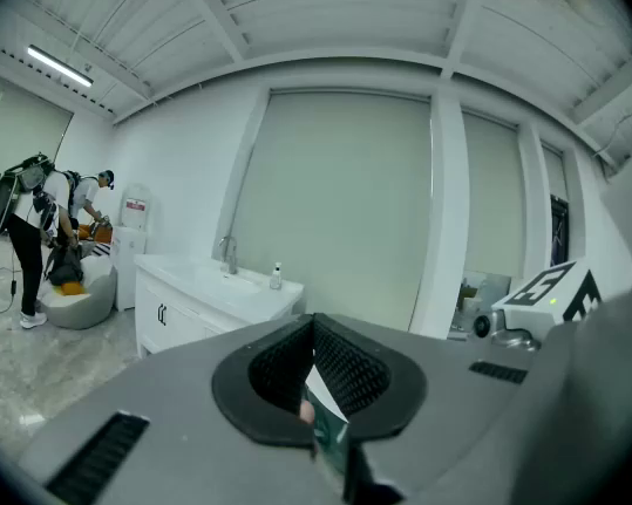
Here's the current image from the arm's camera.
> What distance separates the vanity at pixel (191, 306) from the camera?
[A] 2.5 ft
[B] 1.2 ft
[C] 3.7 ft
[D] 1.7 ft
A
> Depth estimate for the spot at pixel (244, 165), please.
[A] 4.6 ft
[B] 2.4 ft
A
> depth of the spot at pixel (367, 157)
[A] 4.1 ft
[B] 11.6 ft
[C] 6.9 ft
A
